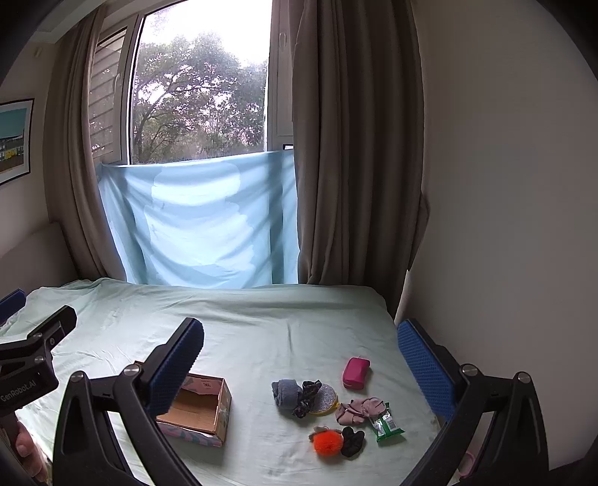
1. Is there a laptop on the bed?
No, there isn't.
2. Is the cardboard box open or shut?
The cardboard box is open.
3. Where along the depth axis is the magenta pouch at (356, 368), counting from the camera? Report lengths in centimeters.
Maybe 63.3 centimetres.
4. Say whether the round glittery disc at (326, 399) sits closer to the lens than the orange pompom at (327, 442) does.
No.
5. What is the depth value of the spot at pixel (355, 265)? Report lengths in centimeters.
Roughly 107.0 centimetres.
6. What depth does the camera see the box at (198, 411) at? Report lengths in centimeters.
Depth: 49.7 centimetres.
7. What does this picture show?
Black gripper jaws reach over a bed with a pale green sheet, where a cardboard box and a cluster of small colourful items lie in front of a curtained window.
